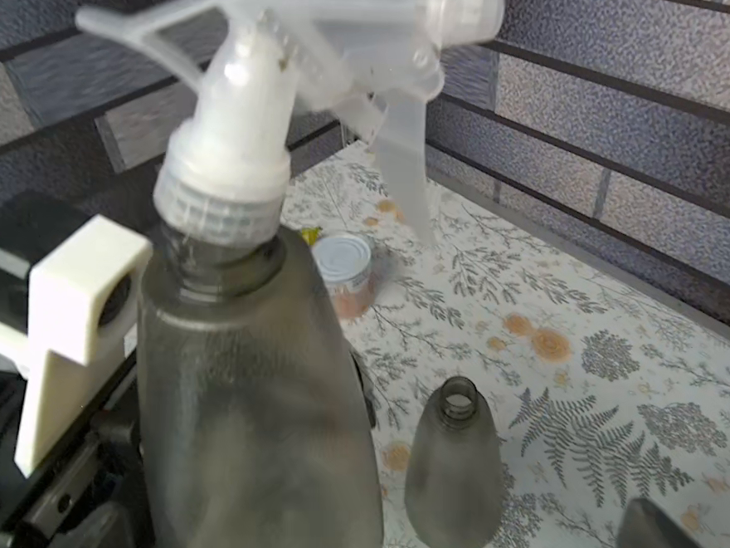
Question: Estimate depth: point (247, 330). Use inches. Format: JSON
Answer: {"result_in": 5.5}

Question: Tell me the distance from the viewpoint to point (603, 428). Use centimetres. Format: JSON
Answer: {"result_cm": 54.1}

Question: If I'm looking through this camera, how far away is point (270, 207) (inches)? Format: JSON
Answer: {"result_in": 5.3}

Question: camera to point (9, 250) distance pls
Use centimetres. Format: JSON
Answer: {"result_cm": 15.9}

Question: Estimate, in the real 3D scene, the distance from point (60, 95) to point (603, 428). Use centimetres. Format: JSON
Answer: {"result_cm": 67.0}

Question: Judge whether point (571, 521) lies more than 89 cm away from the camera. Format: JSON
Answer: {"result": false}

